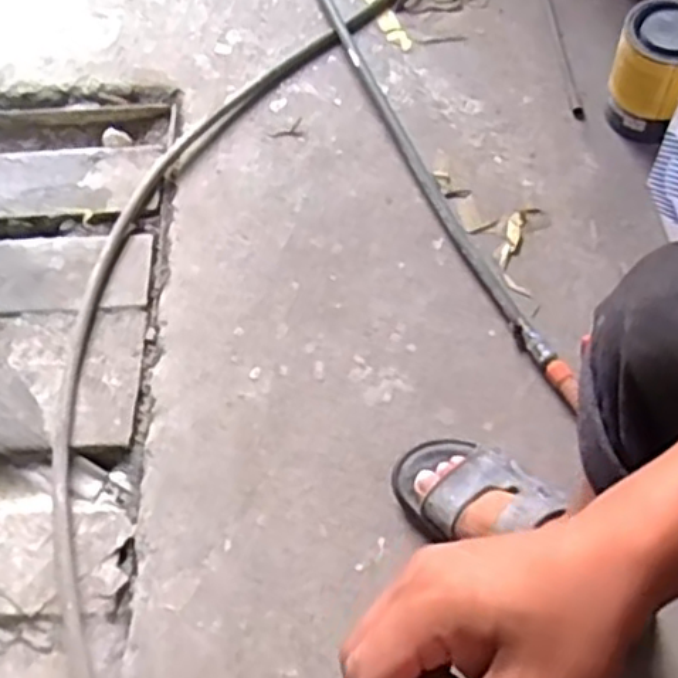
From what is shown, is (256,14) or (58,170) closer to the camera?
(58,170)

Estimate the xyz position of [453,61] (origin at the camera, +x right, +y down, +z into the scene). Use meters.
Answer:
(0.160, -0.388, 1.155)

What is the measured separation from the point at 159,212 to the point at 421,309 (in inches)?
13.83

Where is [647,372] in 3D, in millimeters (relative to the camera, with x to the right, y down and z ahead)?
(158, 17, 434)

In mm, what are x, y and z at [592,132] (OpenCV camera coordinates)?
(328, -267, 1071)

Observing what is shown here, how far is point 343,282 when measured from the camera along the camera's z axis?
0.997 metres

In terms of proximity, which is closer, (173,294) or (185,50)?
(173,294)

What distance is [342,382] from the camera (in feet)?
3.082

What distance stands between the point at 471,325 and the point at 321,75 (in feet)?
1.425

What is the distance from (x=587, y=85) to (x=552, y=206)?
0.199m

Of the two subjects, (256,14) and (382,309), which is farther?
(256,14)

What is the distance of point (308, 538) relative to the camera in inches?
33.95

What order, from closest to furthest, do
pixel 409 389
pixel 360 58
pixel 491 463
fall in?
pixel 491 463 → pixel 409 389 → pixel 360 58

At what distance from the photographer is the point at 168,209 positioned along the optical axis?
1.057 m

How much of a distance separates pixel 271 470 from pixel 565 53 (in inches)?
27.30

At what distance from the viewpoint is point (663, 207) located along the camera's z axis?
985mm

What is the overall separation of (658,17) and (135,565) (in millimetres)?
841

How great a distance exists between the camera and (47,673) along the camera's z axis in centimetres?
85.6

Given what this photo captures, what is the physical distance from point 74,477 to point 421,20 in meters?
0.768

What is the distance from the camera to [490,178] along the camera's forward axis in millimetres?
1054

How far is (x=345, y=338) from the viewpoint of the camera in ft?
3.165

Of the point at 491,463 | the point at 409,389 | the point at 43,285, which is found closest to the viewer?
the point at 491,463

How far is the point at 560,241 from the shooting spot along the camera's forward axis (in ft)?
3.291
